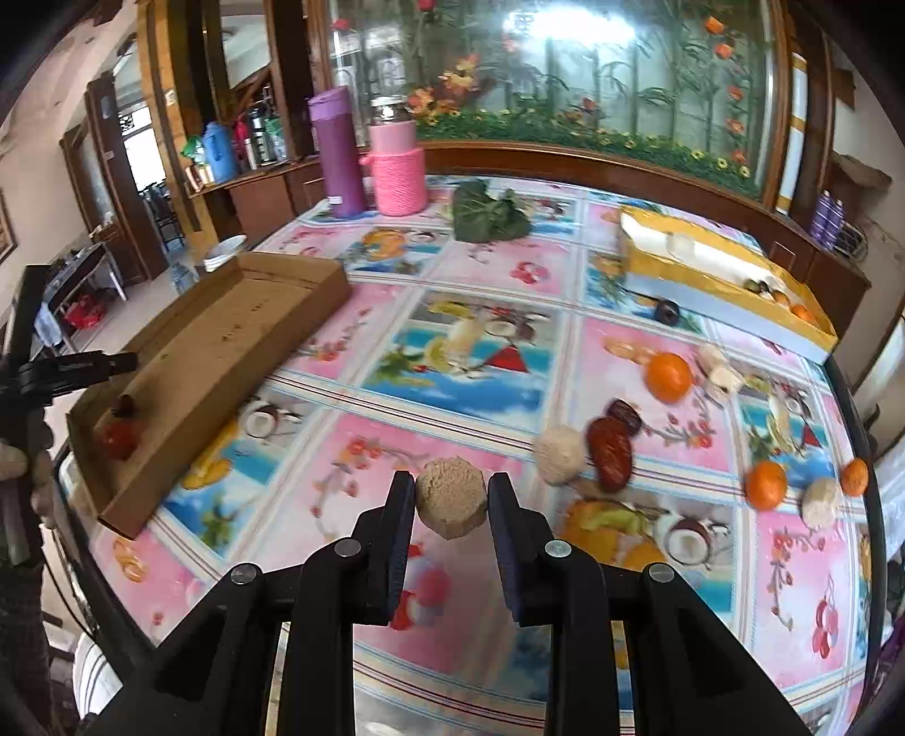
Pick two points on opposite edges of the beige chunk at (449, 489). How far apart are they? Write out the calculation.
Physical span ≈ 2.8 cm
Edge pixels: (446, 458), (455, 537)
Span in the image = √((455 - 446)² + (537 - 458)²) = 80 px
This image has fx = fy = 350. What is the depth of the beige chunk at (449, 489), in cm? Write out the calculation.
Distance = focal length × physical span / span in the image = 350 × 2.8 / 80 = 12.2 cm
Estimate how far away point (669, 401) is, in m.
0.21
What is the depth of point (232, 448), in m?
0.21
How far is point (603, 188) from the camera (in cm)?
100.5
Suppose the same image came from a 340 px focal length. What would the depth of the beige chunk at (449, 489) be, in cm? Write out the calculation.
Distance = focal length × physical span / span in the image = 340 × 2.8 / 80 = 11.9 cm
